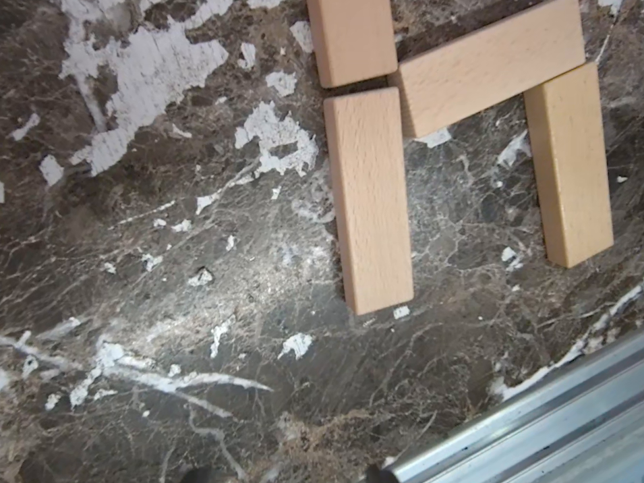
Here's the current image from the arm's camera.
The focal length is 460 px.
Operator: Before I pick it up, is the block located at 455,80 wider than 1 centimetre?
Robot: Yes
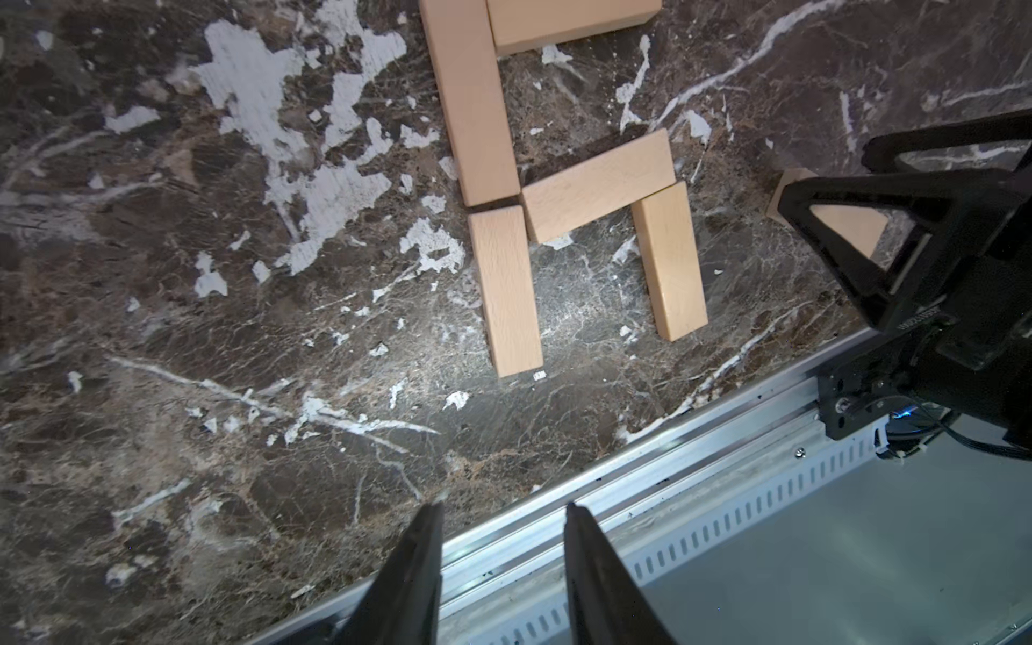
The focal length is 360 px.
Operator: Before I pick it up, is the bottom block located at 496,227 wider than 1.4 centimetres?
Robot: Yes
